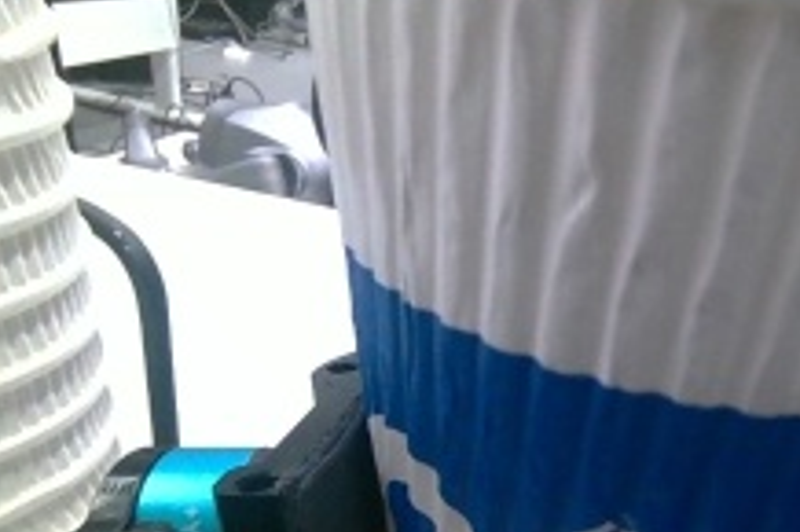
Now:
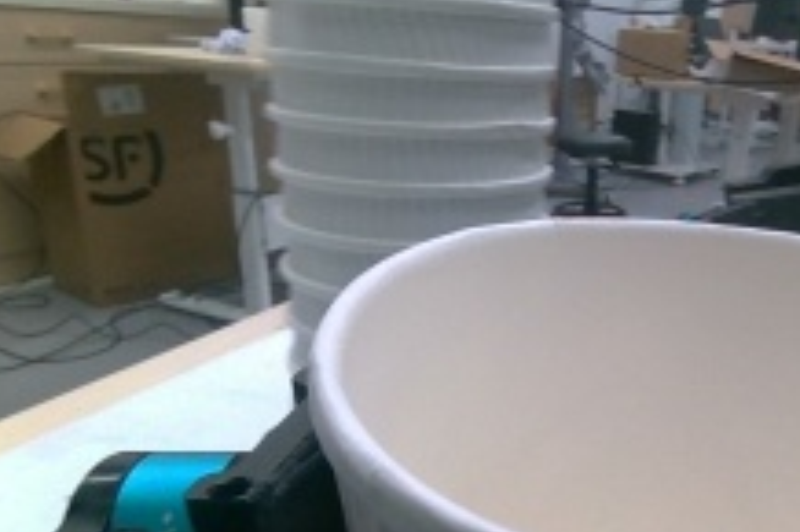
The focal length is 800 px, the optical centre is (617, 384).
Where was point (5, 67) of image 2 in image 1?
out of view
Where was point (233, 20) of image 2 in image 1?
out of view
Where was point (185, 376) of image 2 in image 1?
out of view
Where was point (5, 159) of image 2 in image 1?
out of view
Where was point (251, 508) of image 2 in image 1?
on the gripper
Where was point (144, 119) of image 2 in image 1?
out of view
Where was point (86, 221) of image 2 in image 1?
out of view
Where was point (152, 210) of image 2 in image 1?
out of view
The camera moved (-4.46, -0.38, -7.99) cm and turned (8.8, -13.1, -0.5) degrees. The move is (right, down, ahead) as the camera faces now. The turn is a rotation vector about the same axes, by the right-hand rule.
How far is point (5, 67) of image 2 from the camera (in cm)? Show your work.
Match in image 1: out of view, so can't triangulate
Depth ~ 231.3 cm
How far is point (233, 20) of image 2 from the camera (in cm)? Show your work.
Match in image 1: out of view, so can't triangulate
Depth ~ 278.0 cm
